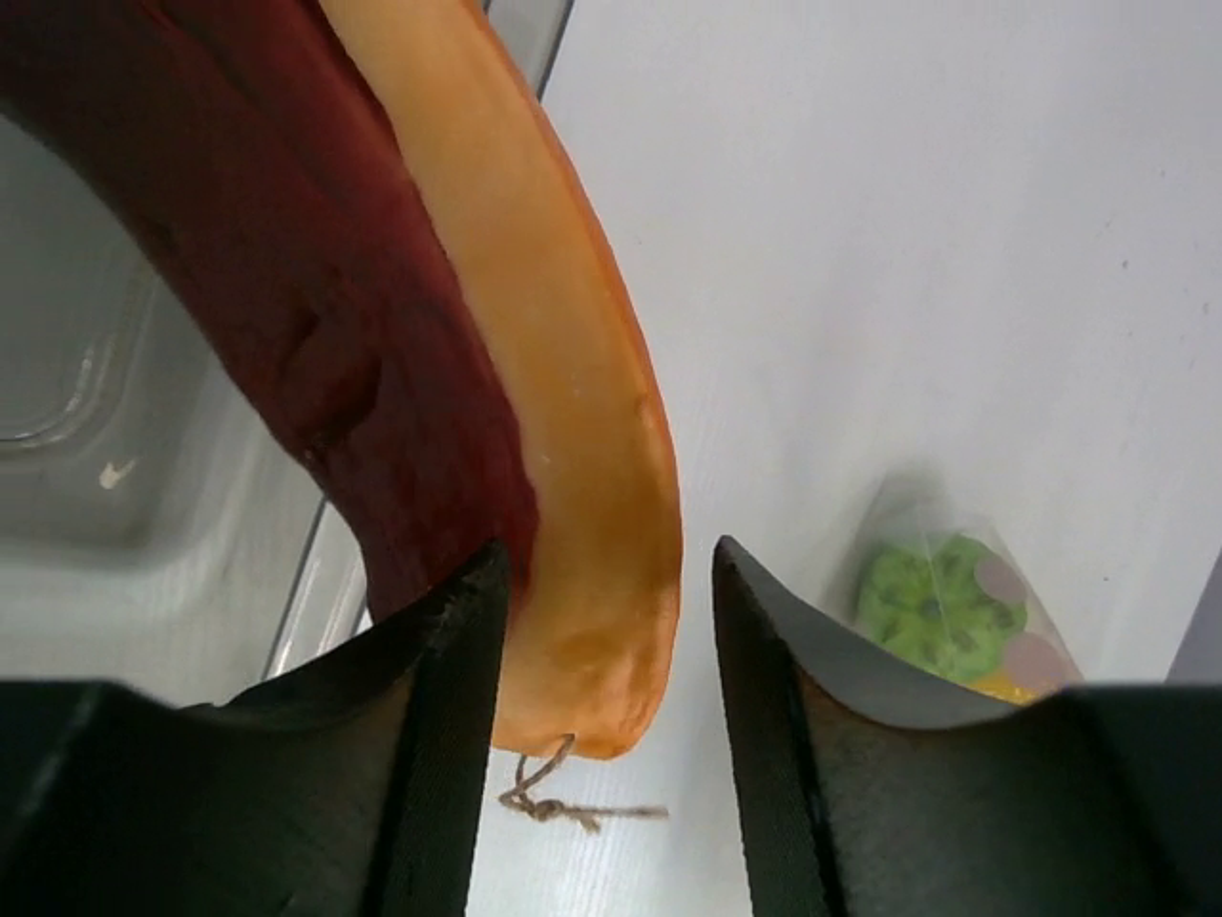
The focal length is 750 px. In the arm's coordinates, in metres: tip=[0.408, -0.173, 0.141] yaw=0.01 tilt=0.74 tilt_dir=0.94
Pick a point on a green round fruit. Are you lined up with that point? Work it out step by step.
Green round fruit: pixel (923, 606)
Going straight down, the gripper lands at: (601, 543)
Error right in the picture ≈ 0.223 m
Error up in the picture ≈ -0.121 m
Picture right, in the arm's axes = (cos(yaw), sin(yaw)) = (cos(0.01), sin(0.01)) = (1.000, 0.010)
Picture up, in the arm's axes = (-sin(yaw), cos(yaw)) = (-0.010, 1.000)
Move = error right × picture right + error up × picture up = 0.223 × (1.000, 0.010) + (-0.121) × (-0.010, 1.000) = (0.224, -0.119) m
New position = tip + move = (0.408, -0.173) + (0.224, -0.119) = (0.632, -0.292) m
Length of the move = √(0.224² + (-0.119)²) = 0.254 m
Lined up (within 0.02 m)? 0.254 ≥ 0.02, so no
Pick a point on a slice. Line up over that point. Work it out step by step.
Slice: pixel (340, 176)
Going straight down, the gripper lands at: (601, 543)
Error right in the picture ≈ -0.038 m
Error up in the picture ≈ 0.069 m
Picture right, in the arm's axes = (cos(yaw), sin(yaw)) = (cos(0.01), sin(0.01)) = (1.000, 0.010)
Picture up, in the arm's axes = (-sin(yaw), cos(yaw)) = (-0.010, 1.000)
Move = error right × picture right + error up × picture up = -0.038 × (1.000, 0.010) + 0.069 × (-0.010, 1.000) = (-0.039, 0.069) m
New position = tip + move = (0.408, -0.173) + (-0.039, 0.069) = (0.369, -0.104) m
Length of the move = √((-0.039)² + 0.069²) = 0.079 m
Lined up to begin with (within 0.02 m)? 0.079 ≥ 0.02, so no
